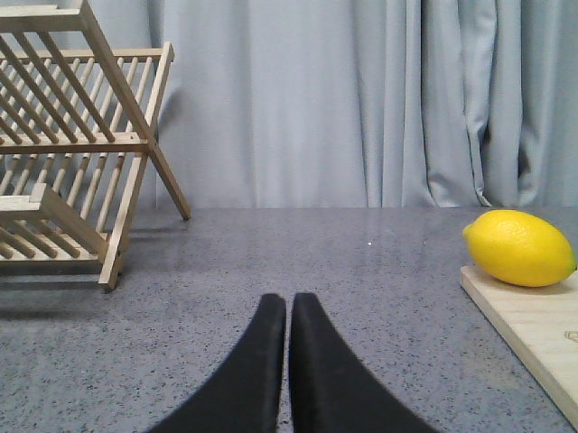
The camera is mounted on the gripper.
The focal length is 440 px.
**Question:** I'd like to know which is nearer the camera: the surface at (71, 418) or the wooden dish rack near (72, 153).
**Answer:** The surface at (71, 418).

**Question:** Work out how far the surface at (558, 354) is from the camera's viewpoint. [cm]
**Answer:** 29.3 centimetres.

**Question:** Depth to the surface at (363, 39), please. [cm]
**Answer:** 74.0 centimetres.

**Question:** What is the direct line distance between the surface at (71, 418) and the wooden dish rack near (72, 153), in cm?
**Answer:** 35.7 centimetres.

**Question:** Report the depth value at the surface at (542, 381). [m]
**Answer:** 0.285 metres.

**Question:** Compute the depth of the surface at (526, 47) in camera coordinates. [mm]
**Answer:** 709 millimetres.

